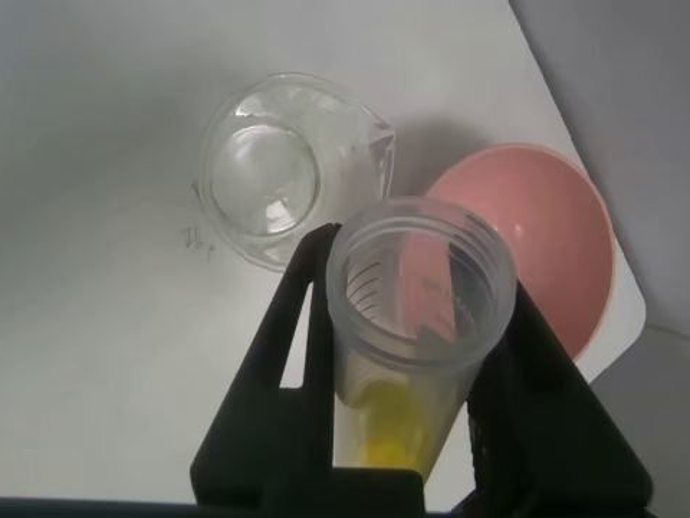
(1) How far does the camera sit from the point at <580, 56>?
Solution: 30.2 cm.
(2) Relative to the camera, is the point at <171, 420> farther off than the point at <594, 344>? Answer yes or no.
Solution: No.
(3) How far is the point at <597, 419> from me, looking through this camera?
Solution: 7.1 cm.
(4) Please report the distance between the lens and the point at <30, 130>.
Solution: 24.9 cm.
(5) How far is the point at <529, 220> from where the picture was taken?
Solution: 31.1 cm.
